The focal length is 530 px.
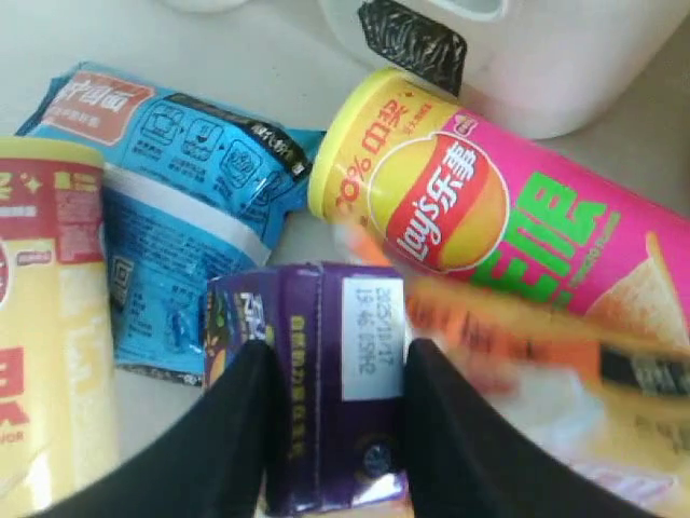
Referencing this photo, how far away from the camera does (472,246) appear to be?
7.14 inches

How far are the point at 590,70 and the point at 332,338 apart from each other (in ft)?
0.406

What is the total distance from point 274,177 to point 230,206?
0.023 metres

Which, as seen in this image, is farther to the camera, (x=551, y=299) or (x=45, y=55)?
(x=45, y=55)

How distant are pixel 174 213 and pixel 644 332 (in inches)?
6.89

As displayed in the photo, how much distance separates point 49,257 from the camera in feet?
0.611

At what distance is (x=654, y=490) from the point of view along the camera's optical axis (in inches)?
5.09

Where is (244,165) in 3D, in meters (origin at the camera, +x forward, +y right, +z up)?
(0.225, -0.042, 0.030)

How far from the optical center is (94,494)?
62 mm

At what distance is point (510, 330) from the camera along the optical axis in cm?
16.2

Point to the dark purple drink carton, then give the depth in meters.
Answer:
[325, 378], 0.098 meters

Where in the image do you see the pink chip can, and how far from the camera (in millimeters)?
[507,227], 177 millimeters

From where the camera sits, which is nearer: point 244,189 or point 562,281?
point 562,281

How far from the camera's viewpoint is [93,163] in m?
0.210

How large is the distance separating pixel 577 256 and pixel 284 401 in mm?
115

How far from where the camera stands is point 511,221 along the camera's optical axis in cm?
17.7

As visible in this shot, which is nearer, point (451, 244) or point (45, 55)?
point (451, 244)

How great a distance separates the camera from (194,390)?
251 mm

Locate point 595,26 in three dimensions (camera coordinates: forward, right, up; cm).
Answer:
(13.8, 6.5, 5.4)
